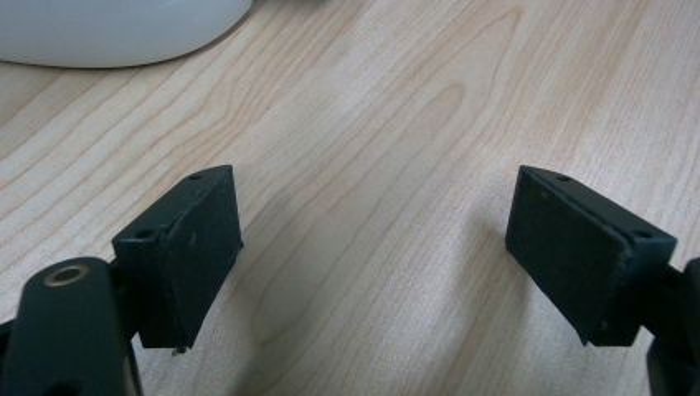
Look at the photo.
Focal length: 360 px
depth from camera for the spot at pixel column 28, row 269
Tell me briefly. Around 9.9 cm.
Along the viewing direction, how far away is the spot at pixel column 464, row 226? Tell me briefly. Roughly 10.6 cm.
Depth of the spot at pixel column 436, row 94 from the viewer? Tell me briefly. Its depth is about 12.6 cm.
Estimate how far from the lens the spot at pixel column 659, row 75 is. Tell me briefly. It's 13.1 cm away.
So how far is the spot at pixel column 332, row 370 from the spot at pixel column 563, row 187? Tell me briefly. Looks like 6.9 cm.
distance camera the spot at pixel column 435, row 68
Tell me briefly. Around 13.1 cm.
